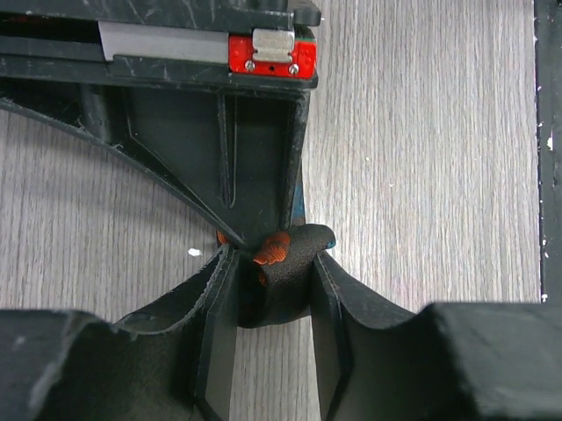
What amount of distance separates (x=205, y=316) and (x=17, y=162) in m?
0.121

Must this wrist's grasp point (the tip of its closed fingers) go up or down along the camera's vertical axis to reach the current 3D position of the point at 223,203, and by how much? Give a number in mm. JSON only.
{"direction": "up", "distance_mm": 22}

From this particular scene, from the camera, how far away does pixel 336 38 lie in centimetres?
17.9

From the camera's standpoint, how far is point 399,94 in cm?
18.3

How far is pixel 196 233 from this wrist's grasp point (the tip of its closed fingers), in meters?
0.037

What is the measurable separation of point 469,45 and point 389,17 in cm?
5.1

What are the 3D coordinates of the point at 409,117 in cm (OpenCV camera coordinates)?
(6.8, -5.1, 18.3)

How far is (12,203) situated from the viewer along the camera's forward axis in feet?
0.462

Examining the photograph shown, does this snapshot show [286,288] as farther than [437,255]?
No

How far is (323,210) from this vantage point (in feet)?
0.554

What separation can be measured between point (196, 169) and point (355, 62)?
11.3cm

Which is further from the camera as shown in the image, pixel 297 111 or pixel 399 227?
pixel 399 227

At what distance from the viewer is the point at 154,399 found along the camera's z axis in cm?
5.6

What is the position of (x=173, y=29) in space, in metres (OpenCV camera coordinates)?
(-0.024, -0.041, 0.076)

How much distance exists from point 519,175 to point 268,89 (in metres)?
0.177

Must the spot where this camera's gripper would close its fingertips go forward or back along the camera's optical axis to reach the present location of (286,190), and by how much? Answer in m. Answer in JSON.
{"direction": "back", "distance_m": 0.032}

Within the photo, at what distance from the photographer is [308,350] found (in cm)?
16.1

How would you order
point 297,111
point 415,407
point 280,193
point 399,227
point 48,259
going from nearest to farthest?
point 415,407 → point 297,111 → point 280,193 → point 48,259 → point 399,227

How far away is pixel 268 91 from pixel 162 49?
2.6 cm

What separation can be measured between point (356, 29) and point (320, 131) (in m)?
0.061

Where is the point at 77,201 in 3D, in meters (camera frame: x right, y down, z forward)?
(-0.087, -0.005, 0.146)

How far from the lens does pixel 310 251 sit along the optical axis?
0.127 meters

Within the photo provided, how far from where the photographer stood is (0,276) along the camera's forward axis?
0.138 metres

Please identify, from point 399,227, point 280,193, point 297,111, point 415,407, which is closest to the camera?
point 415,407

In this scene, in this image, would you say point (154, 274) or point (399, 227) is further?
point (399, 227)

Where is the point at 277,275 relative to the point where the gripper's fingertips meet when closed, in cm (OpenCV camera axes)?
(0.2, 0.4, -2.8)

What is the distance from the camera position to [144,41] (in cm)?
7.8
